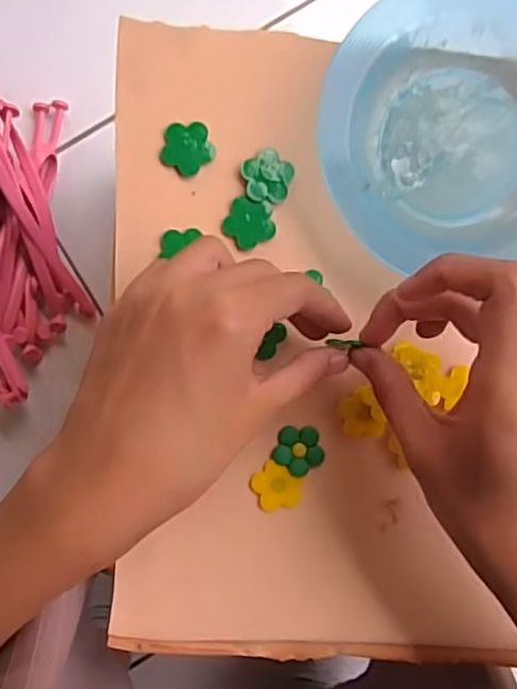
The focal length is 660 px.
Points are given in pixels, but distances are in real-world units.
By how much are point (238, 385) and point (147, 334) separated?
0.037 meters

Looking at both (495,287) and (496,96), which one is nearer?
(495,287)

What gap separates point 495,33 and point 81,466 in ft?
0.840

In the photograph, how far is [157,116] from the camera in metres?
0.300

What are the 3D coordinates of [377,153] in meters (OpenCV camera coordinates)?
(0.053, -0.085, 0.307)

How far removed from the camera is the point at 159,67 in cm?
30.0

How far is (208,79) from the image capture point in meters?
0.302

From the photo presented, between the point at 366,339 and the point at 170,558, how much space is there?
0.137 metres

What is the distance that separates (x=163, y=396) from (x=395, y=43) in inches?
7.51

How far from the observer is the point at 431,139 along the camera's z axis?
0.311 metres

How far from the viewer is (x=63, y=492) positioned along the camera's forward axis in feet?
0.718

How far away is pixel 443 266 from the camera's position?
9.08 inches

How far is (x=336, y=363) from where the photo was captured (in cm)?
27.4

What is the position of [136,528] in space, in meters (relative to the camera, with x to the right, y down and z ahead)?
(-0.042, 0.063, 0.219)

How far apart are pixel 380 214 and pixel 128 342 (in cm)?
13.3

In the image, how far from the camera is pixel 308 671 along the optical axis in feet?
1.659

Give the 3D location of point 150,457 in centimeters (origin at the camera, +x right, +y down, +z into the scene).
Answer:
(-3.6, 3.8, 21.4)

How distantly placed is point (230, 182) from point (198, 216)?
2.1 cm

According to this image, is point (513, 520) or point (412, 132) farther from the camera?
point (412, 132)

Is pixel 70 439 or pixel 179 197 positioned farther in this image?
pixel 179 197

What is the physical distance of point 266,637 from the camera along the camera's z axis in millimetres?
305

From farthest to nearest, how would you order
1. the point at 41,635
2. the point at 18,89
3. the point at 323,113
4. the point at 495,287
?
the point at 18,89 → the point at 323,113 → the point at 41,635 → the point at 495,287

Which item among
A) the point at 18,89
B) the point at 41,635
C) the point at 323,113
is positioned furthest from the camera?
the point at 18,89
